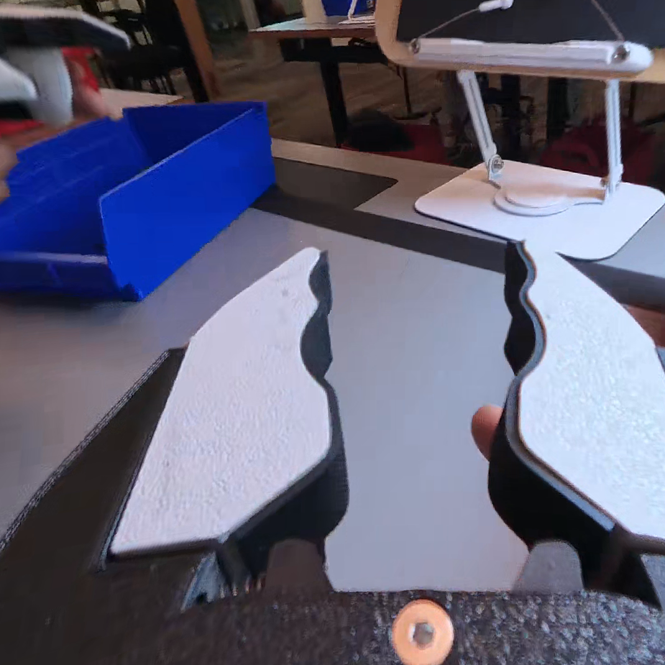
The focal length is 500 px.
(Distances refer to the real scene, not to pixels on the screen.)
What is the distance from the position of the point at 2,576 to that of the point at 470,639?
5.4 centimetres

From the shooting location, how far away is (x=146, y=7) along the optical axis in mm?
3128

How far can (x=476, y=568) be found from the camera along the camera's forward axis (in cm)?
23.1

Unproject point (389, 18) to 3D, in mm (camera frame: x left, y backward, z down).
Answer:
(-56, -463, -311)

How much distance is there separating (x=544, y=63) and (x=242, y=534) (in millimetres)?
405

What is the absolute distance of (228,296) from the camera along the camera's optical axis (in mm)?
466

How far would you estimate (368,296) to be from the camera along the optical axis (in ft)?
1.373

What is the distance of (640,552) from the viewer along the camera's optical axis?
0.058 metres

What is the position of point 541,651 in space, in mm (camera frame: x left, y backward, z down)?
(-20, -49, 30)

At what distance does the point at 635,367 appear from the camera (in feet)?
0.261

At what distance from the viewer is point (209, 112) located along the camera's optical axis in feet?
2.105

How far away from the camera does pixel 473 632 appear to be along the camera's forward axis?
0.167 feet

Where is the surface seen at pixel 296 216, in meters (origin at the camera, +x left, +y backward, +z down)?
(0.037, -0.572, -0.134)

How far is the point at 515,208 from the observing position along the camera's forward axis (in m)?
0.475
